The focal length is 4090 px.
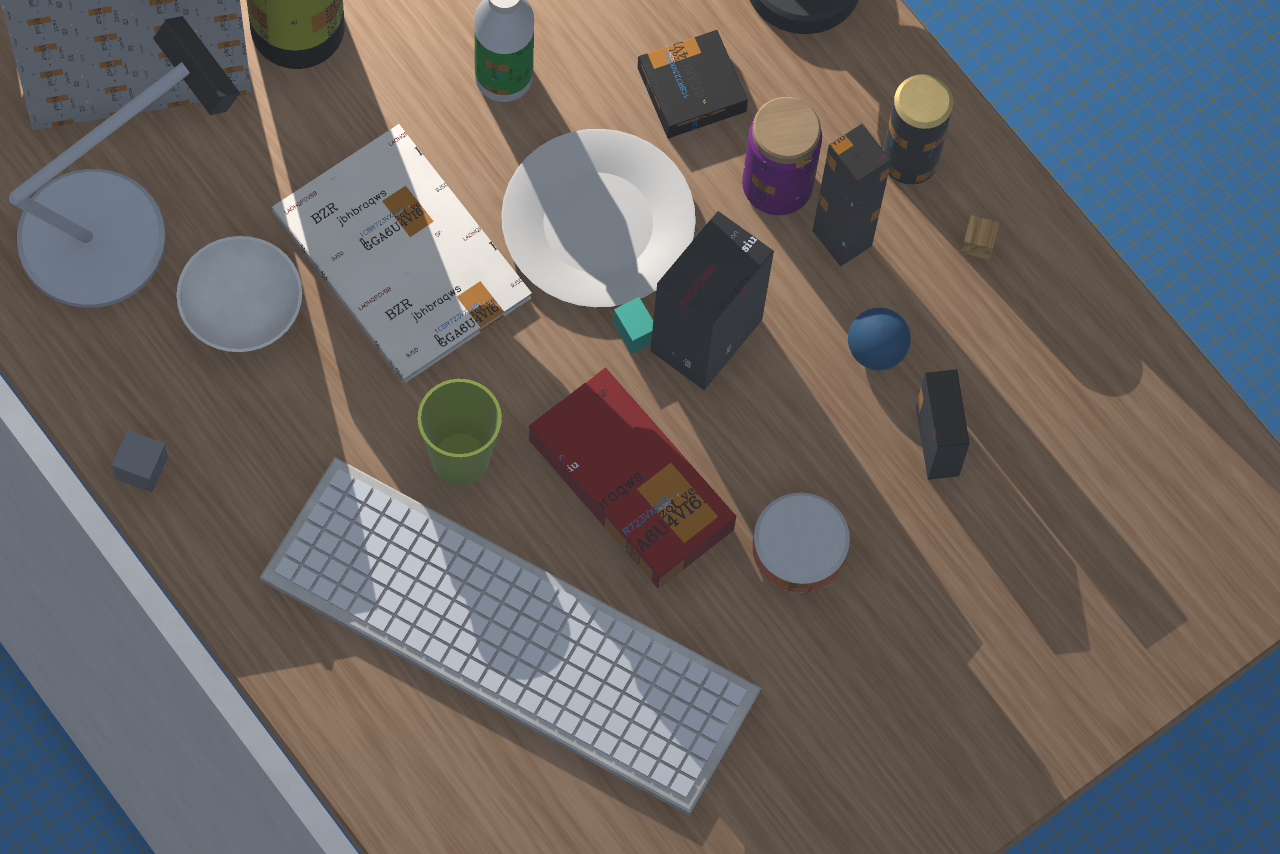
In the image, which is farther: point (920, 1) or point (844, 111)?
point (920, 1)

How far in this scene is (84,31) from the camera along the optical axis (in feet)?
11.80

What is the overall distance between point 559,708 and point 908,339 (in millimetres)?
463

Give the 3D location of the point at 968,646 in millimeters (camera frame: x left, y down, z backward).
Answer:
(-291, 194, -3623)

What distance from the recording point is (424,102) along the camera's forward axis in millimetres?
3788

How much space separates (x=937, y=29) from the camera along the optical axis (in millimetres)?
4766

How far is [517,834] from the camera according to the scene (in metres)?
3.55

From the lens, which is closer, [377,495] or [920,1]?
[377,495]

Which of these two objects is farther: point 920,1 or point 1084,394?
point 920,1

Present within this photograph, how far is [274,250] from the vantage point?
370.3cm

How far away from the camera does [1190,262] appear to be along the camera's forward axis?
4.67 m

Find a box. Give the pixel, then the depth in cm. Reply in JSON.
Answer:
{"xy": [851, 194], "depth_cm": 359.9}

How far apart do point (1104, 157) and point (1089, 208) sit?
67mm

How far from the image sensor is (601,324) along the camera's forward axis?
3717 mm

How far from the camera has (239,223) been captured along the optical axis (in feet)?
12.27

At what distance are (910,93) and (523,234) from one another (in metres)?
0.38

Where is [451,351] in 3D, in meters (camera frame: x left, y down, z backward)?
(0.171, -0.068, -3.702)

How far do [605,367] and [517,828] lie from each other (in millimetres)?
423
